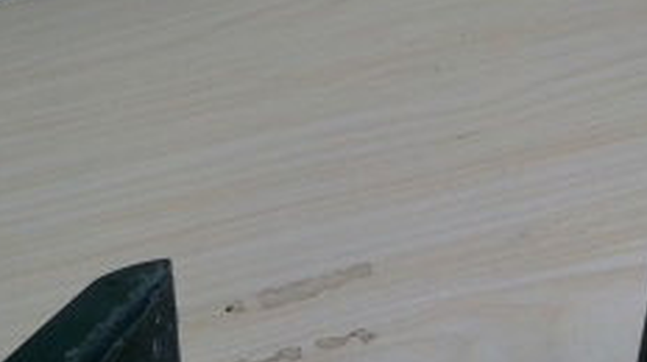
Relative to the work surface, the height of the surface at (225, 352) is 0in.
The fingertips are 3in off the work surface.
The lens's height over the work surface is 6in.
